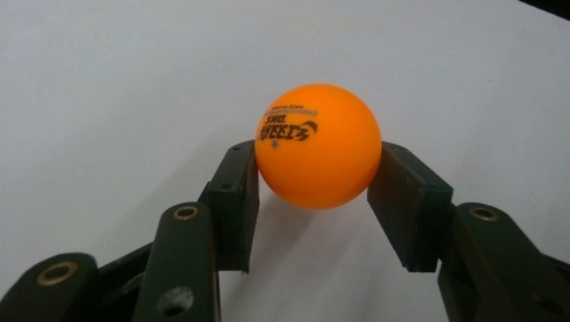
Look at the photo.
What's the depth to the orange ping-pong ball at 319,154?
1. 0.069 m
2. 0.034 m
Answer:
1
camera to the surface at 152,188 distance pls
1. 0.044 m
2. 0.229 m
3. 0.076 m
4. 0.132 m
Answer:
4
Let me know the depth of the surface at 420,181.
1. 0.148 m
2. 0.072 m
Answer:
2
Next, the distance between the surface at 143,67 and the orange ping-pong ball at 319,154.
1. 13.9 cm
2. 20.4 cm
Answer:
1
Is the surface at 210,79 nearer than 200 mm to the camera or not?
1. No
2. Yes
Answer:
2
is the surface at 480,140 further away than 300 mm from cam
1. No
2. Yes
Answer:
1
